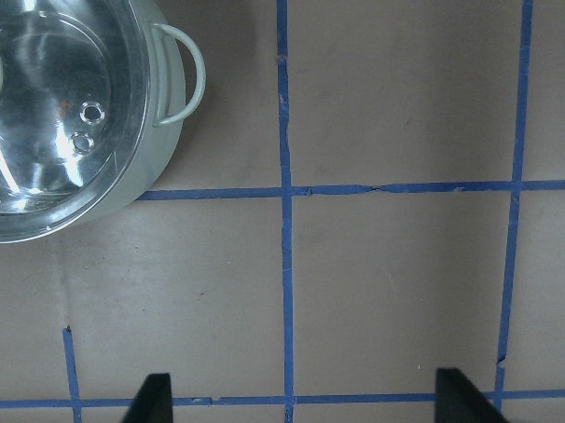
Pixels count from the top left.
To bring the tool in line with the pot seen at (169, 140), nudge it left.
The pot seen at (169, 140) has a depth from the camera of 372mm.
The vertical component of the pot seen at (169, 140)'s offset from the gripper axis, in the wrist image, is 110mm up.
